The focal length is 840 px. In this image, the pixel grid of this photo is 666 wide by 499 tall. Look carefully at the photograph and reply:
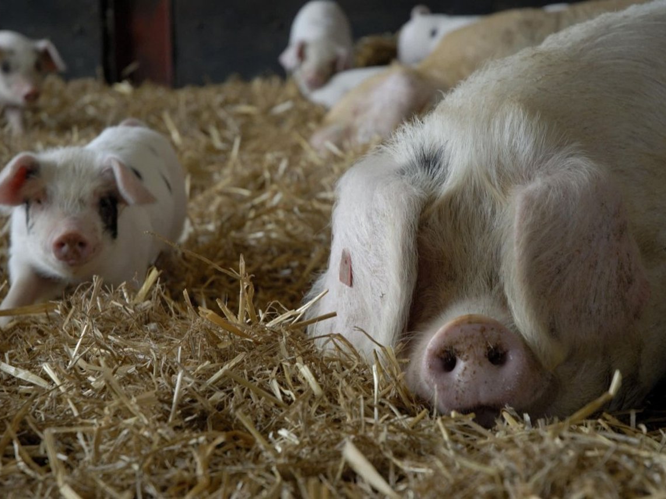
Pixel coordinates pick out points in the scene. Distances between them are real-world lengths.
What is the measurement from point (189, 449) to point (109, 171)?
1261 mm

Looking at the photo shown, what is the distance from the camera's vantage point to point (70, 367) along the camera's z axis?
168 cm

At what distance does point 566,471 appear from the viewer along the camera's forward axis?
115 cm

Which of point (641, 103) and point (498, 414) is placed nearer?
point (498, 414)

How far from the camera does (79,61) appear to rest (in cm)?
684

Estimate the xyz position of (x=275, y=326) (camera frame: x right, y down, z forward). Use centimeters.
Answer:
(-12, 17, 180)

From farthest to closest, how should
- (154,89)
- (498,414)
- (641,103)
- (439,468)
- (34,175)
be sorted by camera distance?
(154,89)
(34,175)
(641,103)
(498,414)
(439,468)

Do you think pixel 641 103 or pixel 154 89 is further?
pixel 154 89

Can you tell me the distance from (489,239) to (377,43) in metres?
5.64

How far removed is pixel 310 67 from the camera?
20.6 ft

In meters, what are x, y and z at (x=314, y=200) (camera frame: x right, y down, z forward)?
(-0.07, -0.20, 3.36)

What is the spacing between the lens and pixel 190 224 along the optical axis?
11.0 feet

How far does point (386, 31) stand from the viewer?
24.2 ft

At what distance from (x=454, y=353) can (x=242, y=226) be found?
1796 millimetres

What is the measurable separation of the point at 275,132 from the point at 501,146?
11.0 feet

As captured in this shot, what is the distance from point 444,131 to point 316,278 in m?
0.95

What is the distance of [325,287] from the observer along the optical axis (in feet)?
6.49

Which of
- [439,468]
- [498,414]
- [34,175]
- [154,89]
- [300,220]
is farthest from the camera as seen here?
[154,89]

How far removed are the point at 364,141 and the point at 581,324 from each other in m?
2.87

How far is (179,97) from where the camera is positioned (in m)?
5.83

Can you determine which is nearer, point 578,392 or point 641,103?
point 578,392

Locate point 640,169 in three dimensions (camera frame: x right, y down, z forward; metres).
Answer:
(0.65, -0.17, 1.76)

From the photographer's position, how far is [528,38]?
4.60 metres
